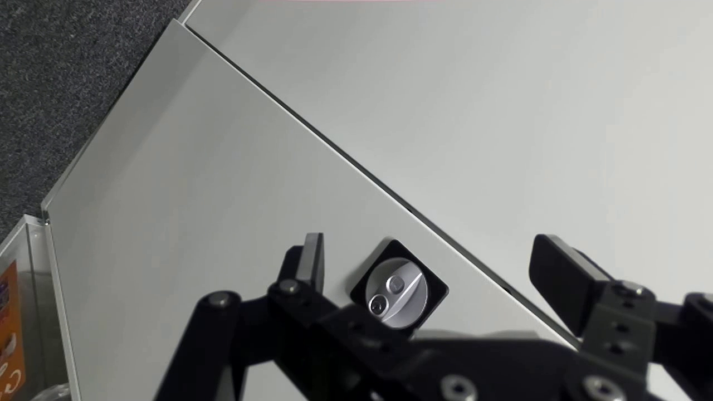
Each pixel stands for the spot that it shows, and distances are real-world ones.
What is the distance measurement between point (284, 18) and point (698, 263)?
0.75 meters

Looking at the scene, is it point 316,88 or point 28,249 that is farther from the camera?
point 28,249

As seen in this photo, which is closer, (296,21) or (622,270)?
(622,270)

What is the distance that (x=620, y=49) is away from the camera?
39.8cm

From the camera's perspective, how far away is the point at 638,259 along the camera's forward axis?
0.33 metres

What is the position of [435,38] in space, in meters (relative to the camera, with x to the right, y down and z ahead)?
(0.119, -0.227, 0.537)

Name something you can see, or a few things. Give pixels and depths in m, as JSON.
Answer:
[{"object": "round silver turn handle", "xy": [396, 291], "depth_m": 0.397}]

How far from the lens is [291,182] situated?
554 millimetres

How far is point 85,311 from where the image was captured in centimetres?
77.0

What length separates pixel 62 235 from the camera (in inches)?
37.51

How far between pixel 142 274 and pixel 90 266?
0.22 m

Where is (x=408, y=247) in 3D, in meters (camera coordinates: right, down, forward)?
(0.064, 0.052, 0.421)

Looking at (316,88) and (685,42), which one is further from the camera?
(316,88)

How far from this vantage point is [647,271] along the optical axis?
32.4cm

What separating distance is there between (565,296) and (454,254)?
0.834ft

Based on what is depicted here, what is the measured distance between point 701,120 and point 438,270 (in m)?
0.27

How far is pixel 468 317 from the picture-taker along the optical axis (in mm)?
365

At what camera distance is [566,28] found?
17.30 inches
